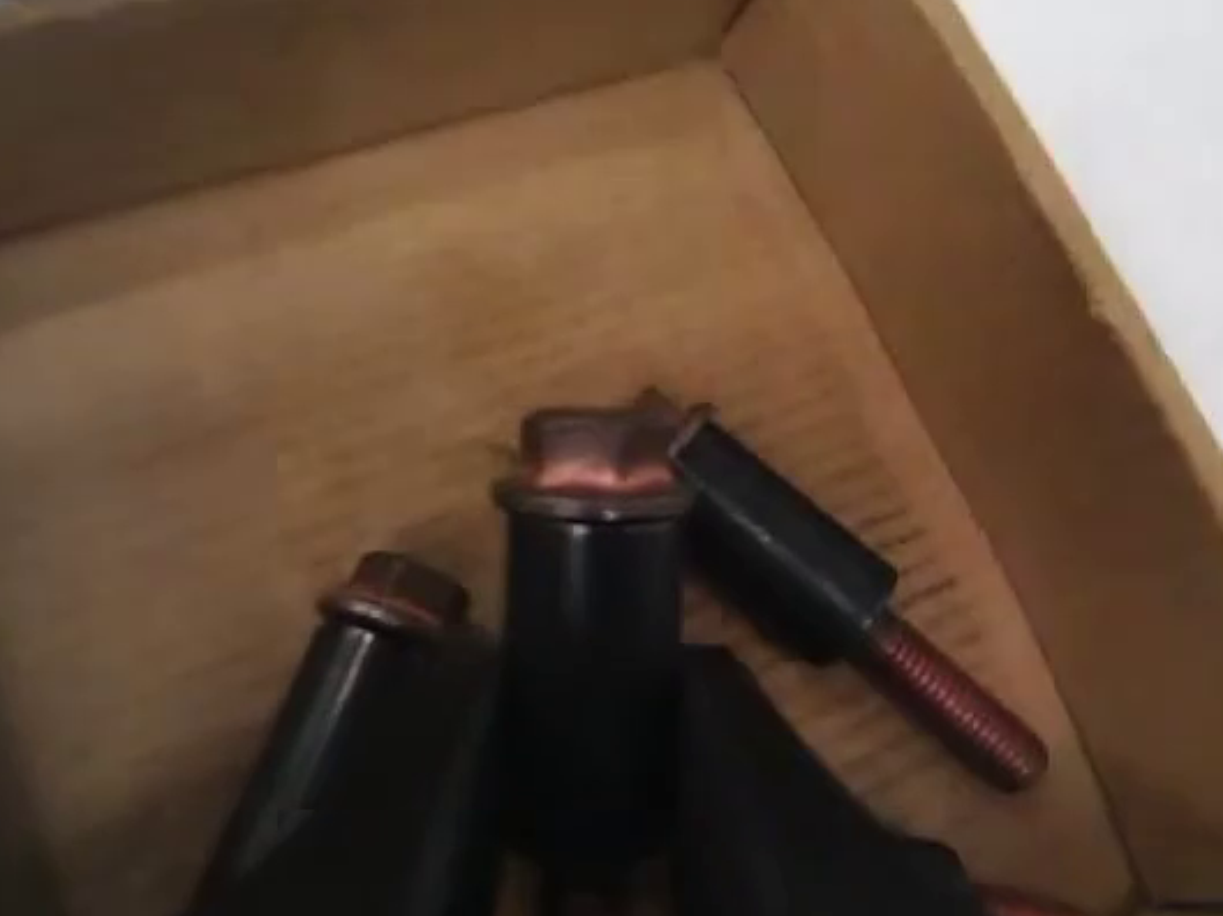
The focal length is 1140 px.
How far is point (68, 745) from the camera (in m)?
0.137
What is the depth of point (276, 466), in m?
0.154
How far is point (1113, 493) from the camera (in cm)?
14.6
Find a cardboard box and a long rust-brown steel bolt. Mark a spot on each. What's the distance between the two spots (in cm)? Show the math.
Cardboard box: at (227, 246), depth ≈ 16.3 cm
Long rust-brown steel bolt: at (808, 579), depth ≈ 14.7 cm
Offset across the image ≈ 9.1 cm
Depth offset = 16.3 - 14.7 = 1.6 cm
Straight-line distance = √(offset across the image² + depth offset²) = √(9.1² + 1.6²) = 9.2 cm
